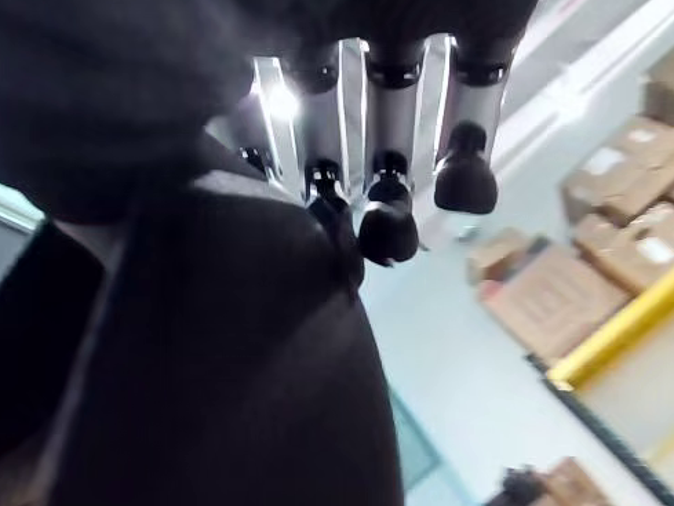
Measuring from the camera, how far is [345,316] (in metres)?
0.075

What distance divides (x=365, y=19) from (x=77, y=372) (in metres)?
0.072

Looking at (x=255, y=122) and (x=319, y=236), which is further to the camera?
(x=255, y=122)

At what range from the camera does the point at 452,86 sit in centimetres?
10.7

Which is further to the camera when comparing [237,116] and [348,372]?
[237,116]

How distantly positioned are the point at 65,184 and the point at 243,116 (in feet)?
0.218

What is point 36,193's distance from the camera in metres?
0.062

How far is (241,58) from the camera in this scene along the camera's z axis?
0.067 metres

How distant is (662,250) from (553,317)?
0.326 m

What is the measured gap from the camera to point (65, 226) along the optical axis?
0.213 ft

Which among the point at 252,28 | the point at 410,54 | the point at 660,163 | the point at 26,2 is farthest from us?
the point at 660,163

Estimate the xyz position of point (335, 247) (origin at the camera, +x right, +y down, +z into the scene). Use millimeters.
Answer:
(0, -1, 87)

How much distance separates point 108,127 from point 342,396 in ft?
0.158

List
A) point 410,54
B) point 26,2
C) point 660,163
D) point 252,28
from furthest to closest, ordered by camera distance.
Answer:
point 660,163, point 410,54, point 252,28, point 26,2

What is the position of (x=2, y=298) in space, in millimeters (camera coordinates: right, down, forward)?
(-75, 10, 100)

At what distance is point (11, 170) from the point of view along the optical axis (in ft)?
0.191

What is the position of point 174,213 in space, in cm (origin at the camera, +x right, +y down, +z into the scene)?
(-2.3, -0.5, 6.3)

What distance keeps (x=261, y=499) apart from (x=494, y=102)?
9.9cm

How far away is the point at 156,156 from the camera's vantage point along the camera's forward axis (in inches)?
2.52

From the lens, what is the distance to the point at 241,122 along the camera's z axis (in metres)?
0.121

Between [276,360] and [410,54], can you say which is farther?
[410,54]

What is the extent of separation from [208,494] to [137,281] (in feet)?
0.088

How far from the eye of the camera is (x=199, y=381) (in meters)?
0.051
